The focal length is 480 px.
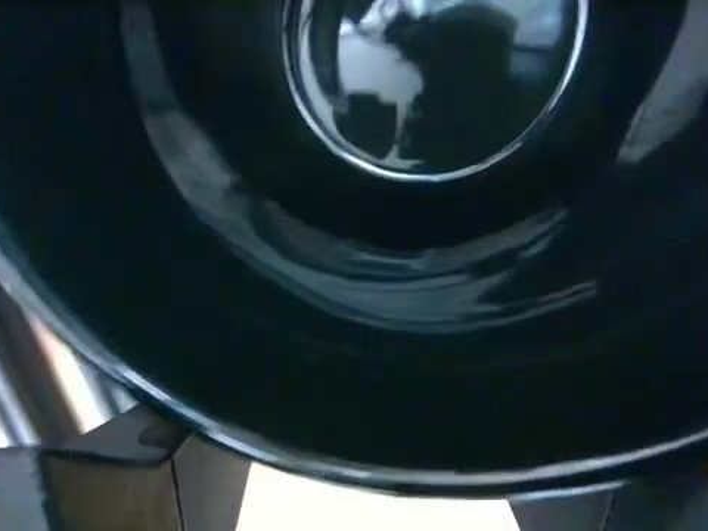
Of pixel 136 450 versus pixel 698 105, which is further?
pixel 698 105

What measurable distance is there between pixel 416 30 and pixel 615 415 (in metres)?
0.100

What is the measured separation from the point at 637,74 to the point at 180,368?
0.116 meters

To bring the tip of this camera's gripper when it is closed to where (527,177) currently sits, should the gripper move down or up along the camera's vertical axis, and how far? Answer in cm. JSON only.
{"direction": "up", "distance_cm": 4.2}

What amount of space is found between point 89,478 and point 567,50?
0.432ft

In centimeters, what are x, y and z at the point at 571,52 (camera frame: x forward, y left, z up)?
(12.1, -5.3, 5.2)

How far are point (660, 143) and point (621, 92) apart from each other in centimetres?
1.6

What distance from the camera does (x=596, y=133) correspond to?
0.385 ft

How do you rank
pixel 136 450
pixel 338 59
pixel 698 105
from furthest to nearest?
1. pixel 338 59
2. pixel 698 105
3. pixel 136 450

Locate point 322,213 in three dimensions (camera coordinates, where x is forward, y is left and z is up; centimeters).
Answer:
(12.0, 0.8, 1.3)

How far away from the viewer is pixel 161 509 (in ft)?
0.172

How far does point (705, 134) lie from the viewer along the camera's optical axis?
0.337 feet

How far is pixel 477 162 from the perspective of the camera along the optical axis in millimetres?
130

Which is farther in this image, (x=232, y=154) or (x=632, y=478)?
(x=232, y=154)

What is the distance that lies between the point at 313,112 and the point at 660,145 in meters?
0.081

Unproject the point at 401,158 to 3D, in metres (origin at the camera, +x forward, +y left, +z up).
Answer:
(0.132, -0.013, 0.029)

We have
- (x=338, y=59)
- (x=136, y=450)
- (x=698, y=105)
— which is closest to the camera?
(x=136, y=450)

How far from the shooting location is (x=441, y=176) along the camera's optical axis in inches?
5.05

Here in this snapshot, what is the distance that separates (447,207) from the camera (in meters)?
0.122

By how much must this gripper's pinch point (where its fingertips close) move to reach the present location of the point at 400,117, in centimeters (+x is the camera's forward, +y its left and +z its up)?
(2.0, -1.1, 6.0)

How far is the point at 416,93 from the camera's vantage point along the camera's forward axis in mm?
128

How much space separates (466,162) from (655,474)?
89mm

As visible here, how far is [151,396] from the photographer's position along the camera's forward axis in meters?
0.065

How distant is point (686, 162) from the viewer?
10.3 cm

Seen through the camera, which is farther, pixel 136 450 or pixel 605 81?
pixel 605 81

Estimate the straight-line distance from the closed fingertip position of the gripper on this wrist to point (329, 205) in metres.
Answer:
0.038

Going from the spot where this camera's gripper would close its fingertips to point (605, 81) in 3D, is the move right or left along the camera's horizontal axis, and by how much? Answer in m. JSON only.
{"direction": "right", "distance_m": 0.058}
